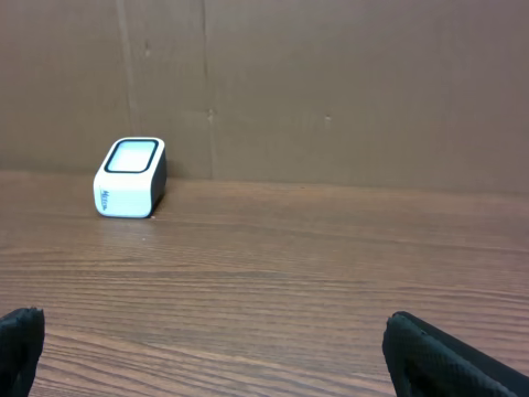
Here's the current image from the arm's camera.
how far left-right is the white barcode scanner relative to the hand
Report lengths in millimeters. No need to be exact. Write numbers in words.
one hundred twenty-three millimetres to the left
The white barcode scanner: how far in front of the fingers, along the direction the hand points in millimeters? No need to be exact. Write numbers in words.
four hundred nine millimetres
